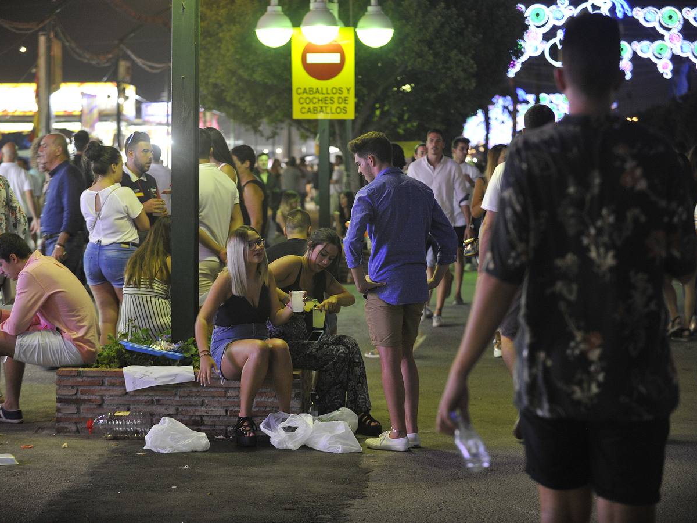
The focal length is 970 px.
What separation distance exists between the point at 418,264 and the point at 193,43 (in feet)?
7.79

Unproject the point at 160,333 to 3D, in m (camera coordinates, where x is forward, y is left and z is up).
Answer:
(7.71, 1.51, -0.58)

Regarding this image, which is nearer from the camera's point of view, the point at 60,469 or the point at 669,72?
the point at 60,469

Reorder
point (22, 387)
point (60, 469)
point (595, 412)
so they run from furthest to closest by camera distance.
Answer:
point (22, 387), point (60, 469), point (595, 412)

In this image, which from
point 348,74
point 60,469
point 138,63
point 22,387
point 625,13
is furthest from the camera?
point 138,63

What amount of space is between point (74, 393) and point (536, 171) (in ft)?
15.4

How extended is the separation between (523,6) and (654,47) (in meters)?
4.64

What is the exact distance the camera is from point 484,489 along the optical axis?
5408mm

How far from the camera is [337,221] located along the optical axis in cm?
1786

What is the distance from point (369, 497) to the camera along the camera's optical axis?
5.29 m

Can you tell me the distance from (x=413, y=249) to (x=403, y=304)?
0.36 meters

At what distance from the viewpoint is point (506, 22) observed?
74.1ft

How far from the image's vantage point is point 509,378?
8.70 metres

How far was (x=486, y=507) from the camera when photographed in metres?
5.10

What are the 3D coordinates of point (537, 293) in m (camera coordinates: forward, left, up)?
(2.83, -0.55, -0.09)

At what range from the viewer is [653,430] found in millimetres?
2788

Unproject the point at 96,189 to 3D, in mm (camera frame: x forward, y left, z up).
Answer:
(8286, 2175, 623)

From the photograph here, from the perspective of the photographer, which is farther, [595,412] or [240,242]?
[240,242]

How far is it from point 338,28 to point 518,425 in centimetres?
709

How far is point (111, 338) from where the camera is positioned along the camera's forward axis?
7.02m

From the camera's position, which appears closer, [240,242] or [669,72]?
[240,242]

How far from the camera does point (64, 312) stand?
6804 millimetres

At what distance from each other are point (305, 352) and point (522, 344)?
13.2 ft
